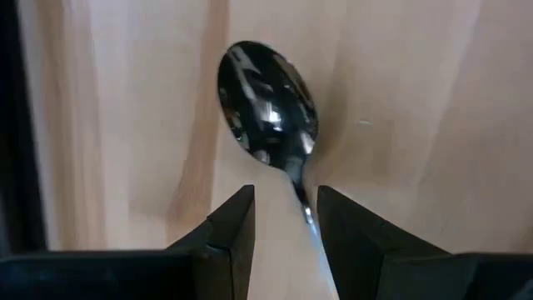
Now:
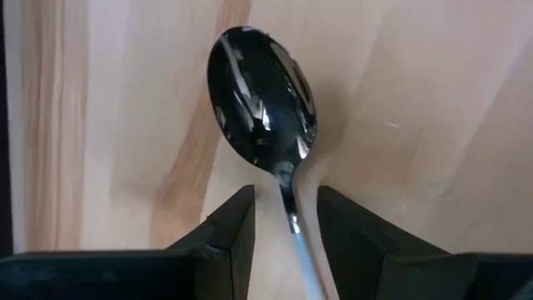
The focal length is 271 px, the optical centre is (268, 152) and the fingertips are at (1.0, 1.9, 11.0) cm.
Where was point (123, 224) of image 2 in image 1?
[143, 240]
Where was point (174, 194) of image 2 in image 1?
[183, 209]
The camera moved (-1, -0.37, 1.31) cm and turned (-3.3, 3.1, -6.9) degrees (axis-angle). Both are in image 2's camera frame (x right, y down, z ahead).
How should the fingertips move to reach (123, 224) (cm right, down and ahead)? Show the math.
Match in image 1: (143, 240)
Lens distortion: small
With the camera's turn undone = (143, 240) rotated by (3.3, -3.1, 6.9) degrees = (118, 209)
Shift in y = 209 − 224 = -15 px
Pixels from centre = 209 − 152 = 57 px
Depth = (focal length × move down − pixels from centre × move ahead) ÷ shift = (271 × (-0.37) − 57 × 1.31) ÷ (-15) = (-100.27 − 74.67) ÷ (-15) = -174.94 ÷ (-15) = 11.7 cm
Right of the camera = (x − centre x) × depth ÷ focal length = (123 − 268) × 11.7 ÷ 271 = -6.3 cm
Down from the camera = (y − centre y) × depth ÷ focal length = (224 − 152) × 11.7 ÷ 271 = 3.1 cm
Offset = (right, down, depth) − fingertips = (-6.3, 3.1, 11.7) − (1.0, 1.9, 11.0) = (-7.3, 1.2, 0.7) cm
Would closing now pinch that exact spot? no
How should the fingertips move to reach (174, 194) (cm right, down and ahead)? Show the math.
Match in image 1: (183, 209)
Lens distortion: small
With the camera's turn undone = (183, 209) rotated by (3.3, -3.1, 6.9) degrees = (162, 182)
Shift in x = 162 − 174 = -12 px
Pixels from centre = 162 − 268 = -106 px
Depth = (focal length × move right − pixels from centre × move ahead) ÷ shift = (271 × (-1) − (-106) × 1.31) ÷ (-12) = (-271 − (-138.86)) ÷ (-12) = -132.14 ÷ (-12) = 11.0 cm
Right of the camera = (x − centre x) × depth ÷ focal length = (174 − 268) × 11.0 ÷ 271 = -3.8 cm
Down from the camera = (y − centre y) × depth ÷ focal length = (194 − 152) × 11.0 ÷ 271 = 1.7 cm
Offset = (right, down, depth) − fingertips = (-3.8, 1.7, 11.0) − (1.0, 1.9, 11.0) = (-4.8, -0.2, 0.0) cm
Would closing now pinch that exact spot? maybe
